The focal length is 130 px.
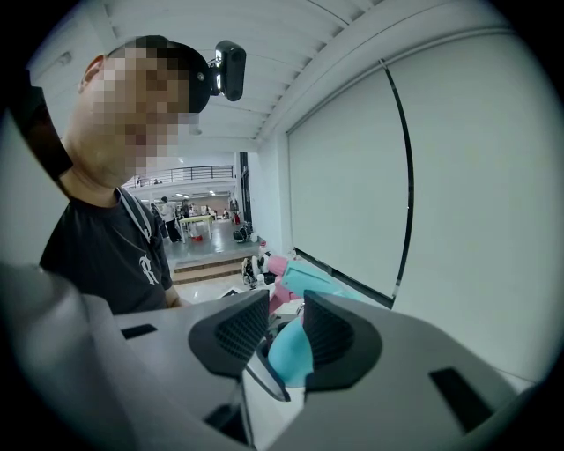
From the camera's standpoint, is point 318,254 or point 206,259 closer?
point 318,254

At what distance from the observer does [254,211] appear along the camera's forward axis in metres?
3.960

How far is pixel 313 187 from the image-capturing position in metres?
1.750

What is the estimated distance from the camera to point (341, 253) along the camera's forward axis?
1.471 m

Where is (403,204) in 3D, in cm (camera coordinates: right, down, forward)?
(89.4, -15.7, 81.2)

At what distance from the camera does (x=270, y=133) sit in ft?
7.350

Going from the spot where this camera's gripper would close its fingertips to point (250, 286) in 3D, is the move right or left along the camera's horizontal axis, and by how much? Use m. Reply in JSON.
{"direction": "left", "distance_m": 0.635}

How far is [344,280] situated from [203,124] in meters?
3.442

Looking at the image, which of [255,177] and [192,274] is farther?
[255,177]

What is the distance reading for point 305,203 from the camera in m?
1.970

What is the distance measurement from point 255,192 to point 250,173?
0.727m

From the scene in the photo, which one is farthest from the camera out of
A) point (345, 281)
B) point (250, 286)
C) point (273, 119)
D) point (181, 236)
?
point (181, 236)

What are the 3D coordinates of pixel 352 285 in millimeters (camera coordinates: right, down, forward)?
(785, 709, 1380)

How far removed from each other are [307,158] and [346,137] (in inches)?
26.61

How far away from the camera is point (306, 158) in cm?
178.0

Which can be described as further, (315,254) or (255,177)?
(255,177)

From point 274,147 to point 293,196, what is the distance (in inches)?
38.13

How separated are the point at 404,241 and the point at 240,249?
3.347 meters

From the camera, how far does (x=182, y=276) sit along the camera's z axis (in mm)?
2315

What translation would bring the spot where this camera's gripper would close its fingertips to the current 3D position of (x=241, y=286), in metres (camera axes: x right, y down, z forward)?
(-0.798, 1.075, 2.137)

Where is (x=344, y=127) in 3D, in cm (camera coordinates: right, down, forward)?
(60.5, -101.9, 112.7)

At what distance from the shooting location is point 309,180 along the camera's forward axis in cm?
178.9

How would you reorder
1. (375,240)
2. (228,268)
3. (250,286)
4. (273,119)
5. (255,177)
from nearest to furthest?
(375,240)
(273,119)
(250,286)
(228,268)
(255,177)

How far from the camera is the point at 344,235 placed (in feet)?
4.617

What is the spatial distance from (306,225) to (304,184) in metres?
0.618

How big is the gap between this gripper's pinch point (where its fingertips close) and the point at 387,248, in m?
1.242

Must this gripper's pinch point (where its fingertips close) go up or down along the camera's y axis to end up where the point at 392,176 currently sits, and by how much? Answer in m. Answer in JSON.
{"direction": "up", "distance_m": 0.438}
